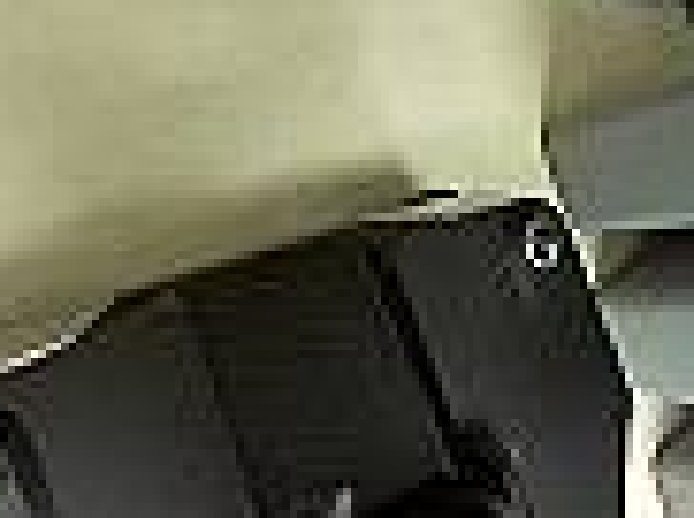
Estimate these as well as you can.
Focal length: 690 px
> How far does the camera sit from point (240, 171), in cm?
89.0
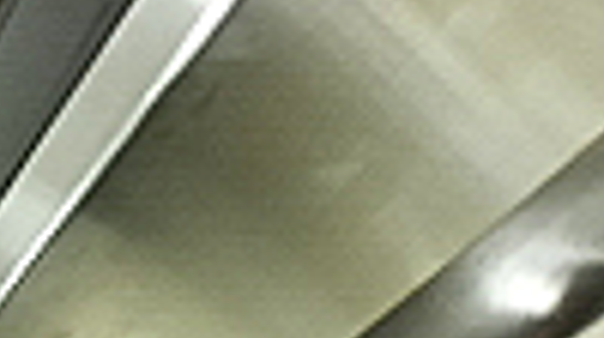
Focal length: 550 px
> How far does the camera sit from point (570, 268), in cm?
11.6
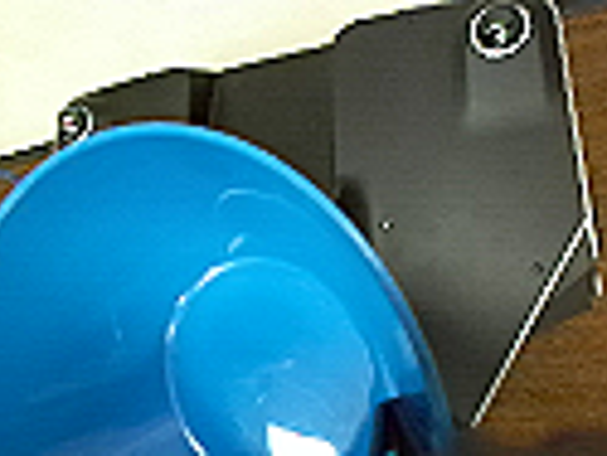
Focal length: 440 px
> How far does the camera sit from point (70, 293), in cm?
17.0
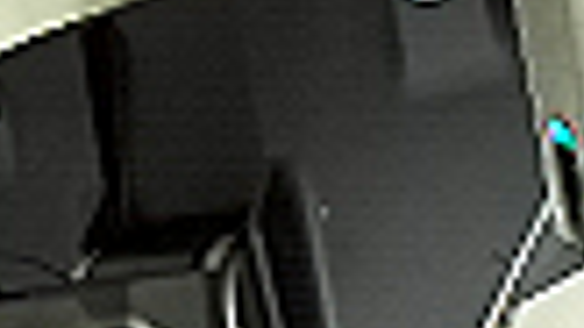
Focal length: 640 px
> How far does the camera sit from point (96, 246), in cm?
64.6
